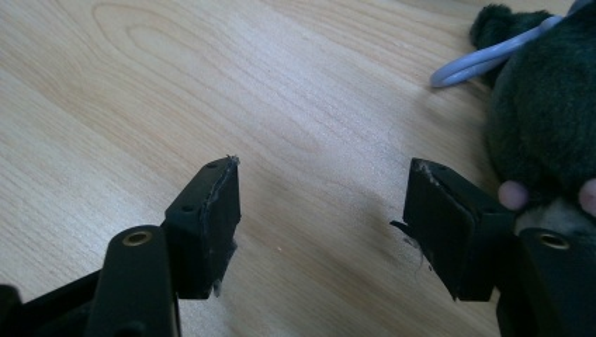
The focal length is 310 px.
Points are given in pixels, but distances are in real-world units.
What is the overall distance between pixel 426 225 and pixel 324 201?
0.04 metres

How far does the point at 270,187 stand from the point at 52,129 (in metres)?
0.10

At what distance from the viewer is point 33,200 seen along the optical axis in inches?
4.66

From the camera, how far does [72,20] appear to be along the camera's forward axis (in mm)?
140

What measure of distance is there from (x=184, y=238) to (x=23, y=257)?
0.296 ft

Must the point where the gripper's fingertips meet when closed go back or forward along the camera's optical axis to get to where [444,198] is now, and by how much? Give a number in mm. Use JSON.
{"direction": "back", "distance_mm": 36}

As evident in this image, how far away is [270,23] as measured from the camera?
140 mm

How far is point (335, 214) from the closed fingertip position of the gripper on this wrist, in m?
0.01

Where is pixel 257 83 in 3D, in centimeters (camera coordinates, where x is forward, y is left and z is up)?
(13.1, 1.7, 3.6)

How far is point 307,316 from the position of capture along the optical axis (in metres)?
0.11

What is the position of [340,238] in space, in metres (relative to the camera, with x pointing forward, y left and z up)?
(0.114, -0.016, -0.026)

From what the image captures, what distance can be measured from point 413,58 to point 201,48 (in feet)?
0.31

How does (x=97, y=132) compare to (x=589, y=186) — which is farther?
(x=97, y=132)

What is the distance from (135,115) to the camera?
128mm

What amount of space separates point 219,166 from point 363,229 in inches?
2.31

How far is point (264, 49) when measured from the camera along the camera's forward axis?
0.445 feet

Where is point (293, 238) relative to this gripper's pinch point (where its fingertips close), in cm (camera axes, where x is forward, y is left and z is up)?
(0.2, 1.0, -2.0)

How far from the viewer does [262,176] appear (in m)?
0.12

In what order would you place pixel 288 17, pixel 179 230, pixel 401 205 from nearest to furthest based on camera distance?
pixel 179 230, pixel 401 205, pixel 288 17

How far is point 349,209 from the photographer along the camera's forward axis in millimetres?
117

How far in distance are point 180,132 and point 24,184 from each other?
0.209ft

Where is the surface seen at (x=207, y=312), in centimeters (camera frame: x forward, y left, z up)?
(10.8, 3.2, -5.1)

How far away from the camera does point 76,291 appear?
0.203ft

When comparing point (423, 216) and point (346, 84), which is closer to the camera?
point (423, 216)

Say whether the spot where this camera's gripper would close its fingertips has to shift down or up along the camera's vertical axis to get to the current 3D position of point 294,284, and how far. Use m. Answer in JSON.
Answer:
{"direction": "down", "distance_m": 0.035}

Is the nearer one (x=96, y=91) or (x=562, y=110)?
(x=562, y=110)

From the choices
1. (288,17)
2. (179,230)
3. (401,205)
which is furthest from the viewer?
(288,17)
